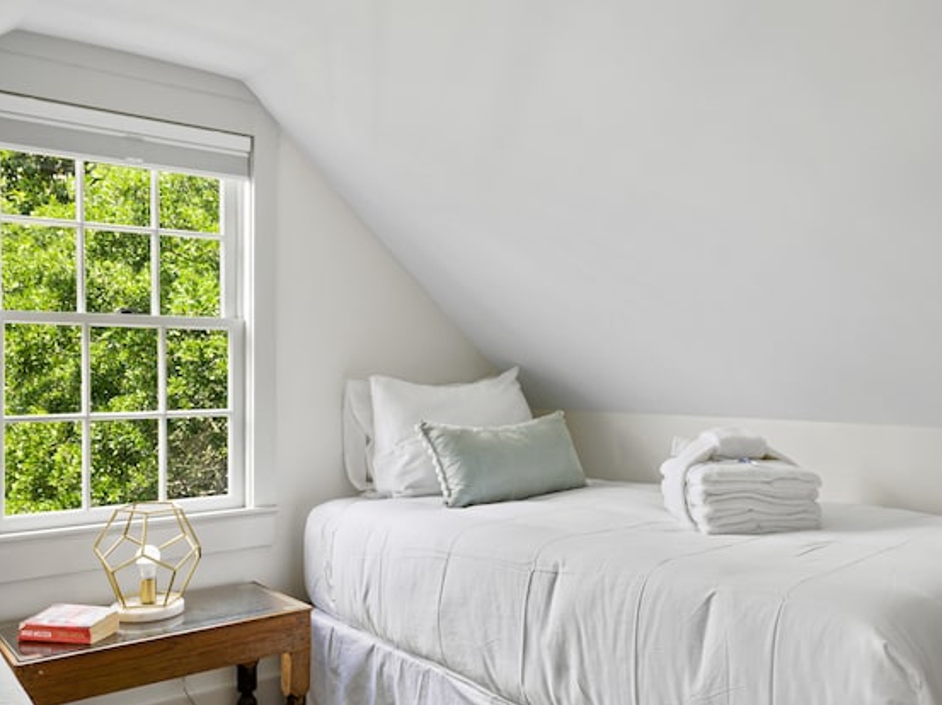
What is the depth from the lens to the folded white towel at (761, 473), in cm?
227.3
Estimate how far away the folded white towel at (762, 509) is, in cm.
224.8
